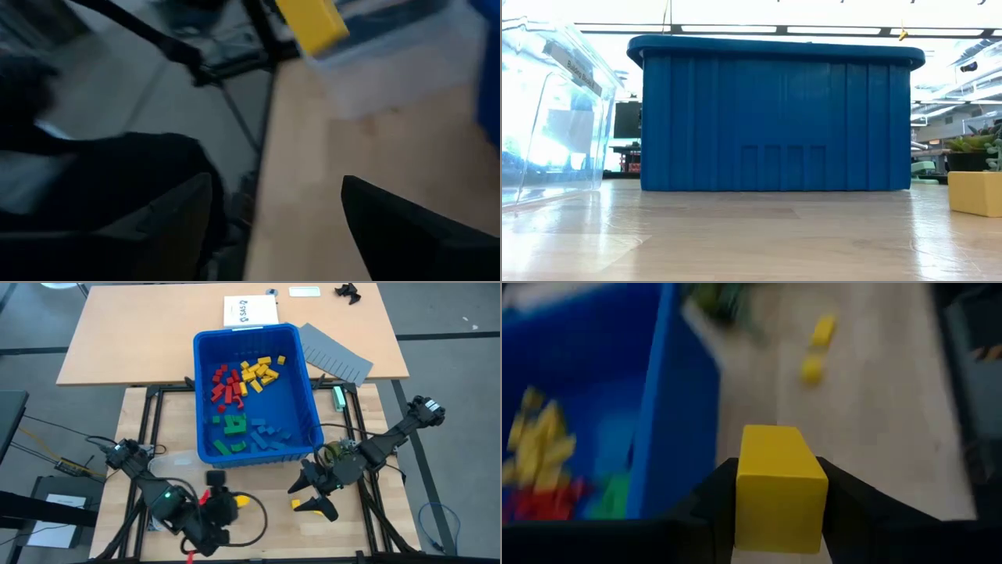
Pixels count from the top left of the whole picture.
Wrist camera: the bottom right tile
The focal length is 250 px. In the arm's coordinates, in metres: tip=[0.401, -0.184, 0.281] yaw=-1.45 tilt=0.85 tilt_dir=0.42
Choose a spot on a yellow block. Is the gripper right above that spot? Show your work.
Yellow block: pixel (781, 487)
Where the gripper would land: (777, 469)
Gap right in the image ~ 0.007 m
Gap up in the image ~ -0.014 m
Image right, in the arm's axes = (cos(yaw), sin(yaw)) = (cos(-1.45), sin(-1.45)) = (0.121, -0.993)
Image up, in the arm's axes = (-sin(yaw), cos(yaw)) = (0.993, 0.121)
Move = gap right * image right + gap up * image up = 0.007 * (0.121, -0.993) + (-0.014) * (0.993, 0.121) = (-0.013, -0.009) m
Target = tip + move = (0.401, -0.184) + (-0.013, -0.009) = (0.388, -0.193) m
Length of the move = sqrt((-0.013)**2 + (-0.009)**2) = 0.016 m
Lined up (within 0.02 m)? 0.016 < 0.02, so yes
